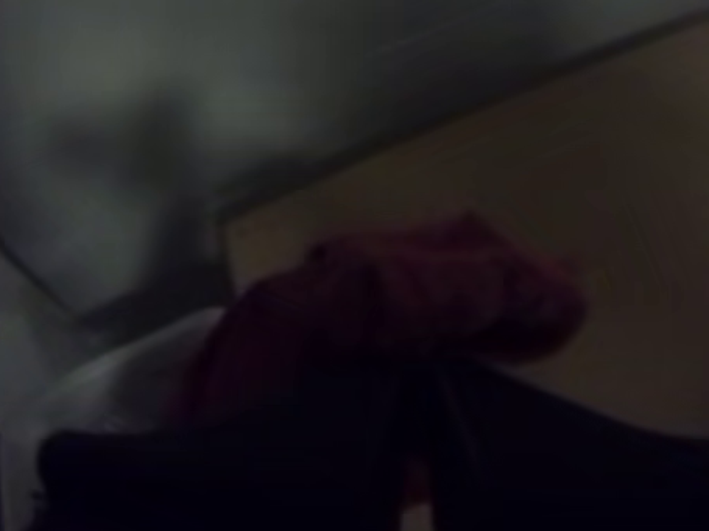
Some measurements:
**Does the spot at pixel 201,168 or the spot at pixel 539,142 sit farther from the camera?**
The spot at pixel 201,168

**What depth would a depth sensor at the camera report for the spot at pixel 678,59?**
Approx. 57.9 cm

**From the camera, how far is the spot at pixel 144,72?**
Approx. 58.6 cm

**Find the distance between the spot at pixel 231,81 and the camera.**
Approx. 63.1 cm

